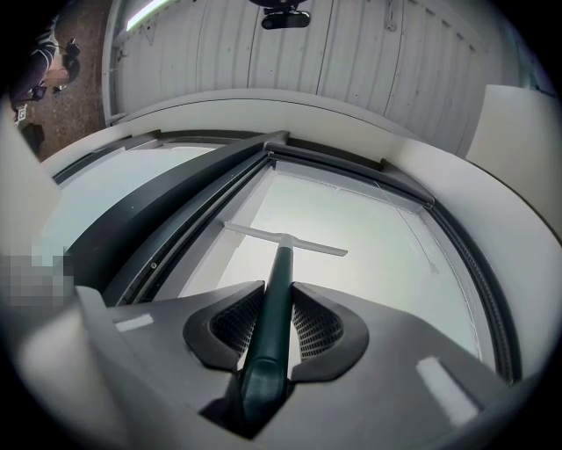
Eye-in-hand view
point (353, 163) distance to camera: 429 mm
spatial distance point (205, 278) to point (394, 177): 1167 mm
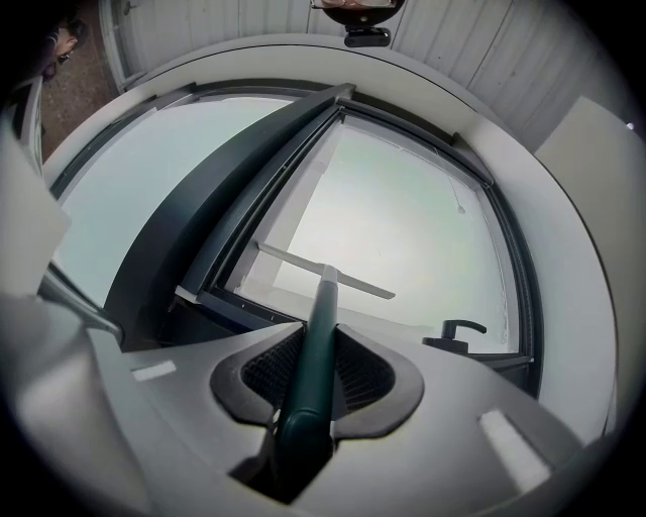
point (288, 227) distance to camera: 281 mm
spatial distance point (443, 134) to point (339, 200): 1283 mm
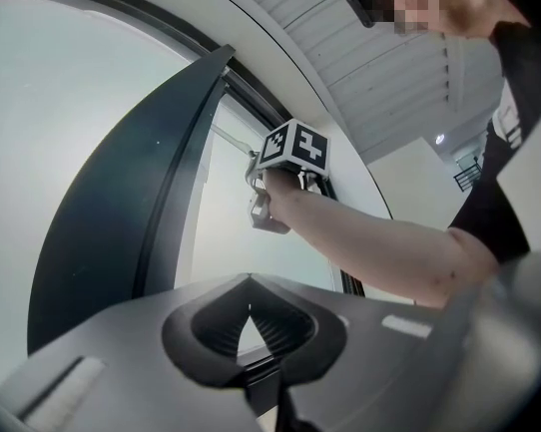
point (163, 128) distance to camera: 131 mm
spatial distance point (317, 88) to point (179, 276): 1564 mm
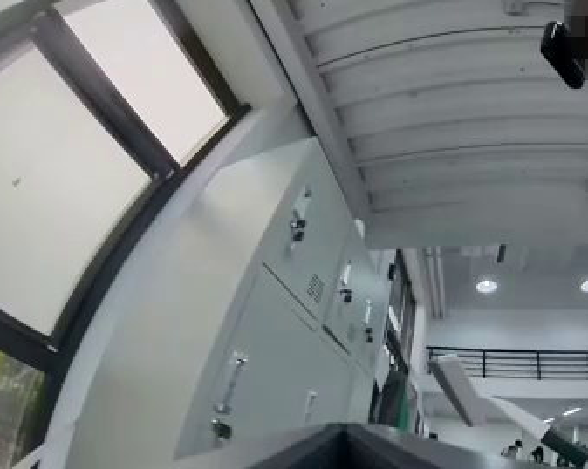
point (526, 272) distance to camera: 3947 mm
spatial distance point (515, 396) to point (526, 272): 2627 mm
